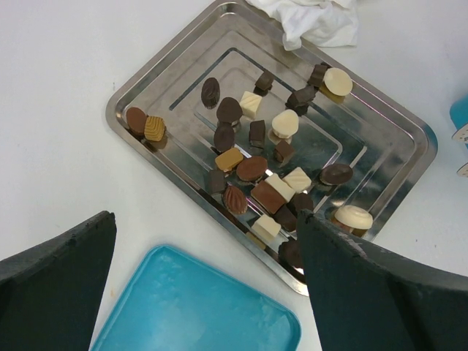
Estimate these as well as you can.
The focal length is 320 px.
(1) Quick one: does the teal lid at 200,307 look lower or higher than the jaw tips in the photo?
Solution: Lower
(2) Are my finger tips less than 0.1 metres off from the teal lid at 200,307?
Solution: No
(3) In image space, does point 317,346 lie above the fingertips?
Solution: No
